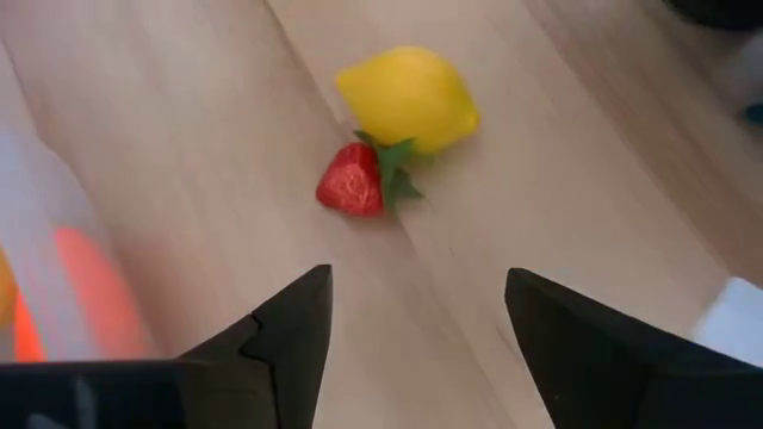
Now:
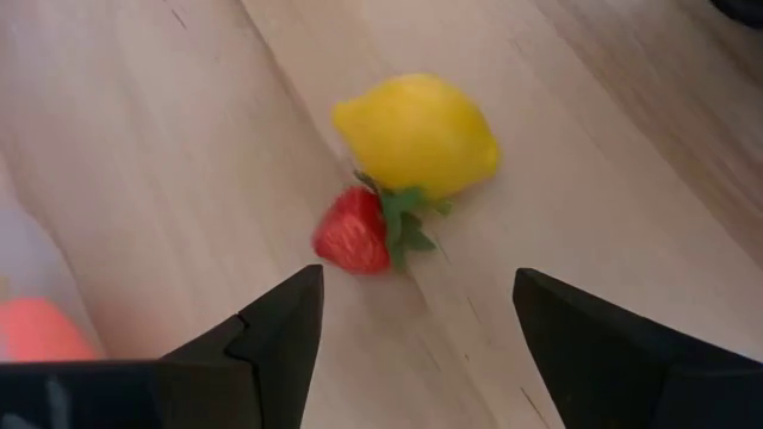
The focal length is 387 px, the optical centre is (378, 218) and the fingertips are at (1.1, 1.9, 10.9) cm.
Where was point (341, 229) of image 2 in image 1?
[344, 175]
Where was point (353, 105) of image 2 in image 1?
[354, 70]
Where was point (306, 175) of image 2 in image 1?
[311, 133]
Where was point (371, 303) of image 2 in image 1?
[367, 245]
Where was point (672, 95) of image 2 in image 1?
[631, 81]
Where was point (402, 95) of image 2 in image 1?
[397, 64]
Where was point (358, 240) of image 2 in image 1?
[358, 185]
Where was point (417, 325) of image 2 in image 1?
[408, 269]
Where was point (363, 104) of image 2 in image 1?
[363, 69]
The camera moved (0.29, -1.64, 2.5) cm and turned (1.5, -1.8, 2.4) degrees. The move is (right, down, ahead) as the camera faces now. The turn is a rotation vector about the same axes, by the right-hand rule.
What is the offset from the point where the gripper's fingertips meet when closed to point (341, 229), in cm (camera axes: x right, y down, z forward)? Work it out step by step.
Match in image 1: (344, 175)
Lens distortion: small
Corrected for the turn = (344, 175) rotated by (-1.5, 1.8, -2.4) degrees = (355, 187)
Parallax in y = 187 - 229 = -42 px
Pixels from centre = 187 - 218 = -31 px
Depth = (focal length · move down - pixels from centre · move ahead) / parallax = (387 · (-1.64) - (-31) · 2.5) / (-42) = (-634.68 - (-77.5)) / (-42) = -557.18 / (-42) = 13.3 cm
Right of the camera = (x - centre x) · depth / focal length = (341 - 378) · 13.3 / 387 = -1.3 cm
Down from the camera = (y - centre y) · depth / focal length = (229 - 218) · 13.3 / 387 = 0.4 cm
From the fingertips = (right, down, depth) - fingertips = (-1.3, 0.4, 13.3) - (1.1, 1.9, 10.9) = (-2.4, -1.5, 2.4) cm
Between the fingers? no
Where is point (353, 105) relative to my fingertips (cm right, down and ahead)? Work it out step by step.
Match in image 1: (354, 70)
Lens distortion: small
Corrected for the turn = (354, 70) rotated by (-1.5, 1.8, -2.4) degrees = (360, 83)
Parallax in y = 83 - 105 = -22 px
Pixels from centre = 83 - 218 = -135 px
Depth = (focal length · move down - pixels from centre · move ahead) / parallax = (387 · (-1.64) - (-135) · 2.5) / (-22) = (-634.68 - (-337.5)) / (-22) = -297.18 / (-22) = 13.5 cm
Right of the camera = (x - centre x) · depth / focal length = (353 - 378) · 13.5 / 387 = -0.9 cm
Down from the camera = (y - centre y) · depth / focal length = (105 - 218) · 13.5 / 387 = -3.9 cm
From the fingertips = (right, down, depth) - fingertips = (-0.9, -3.9, 13.5) - (1.1, 1.9, 10.9) = (-2.0, -5.8, 2.6) cm
Between the fingers? no
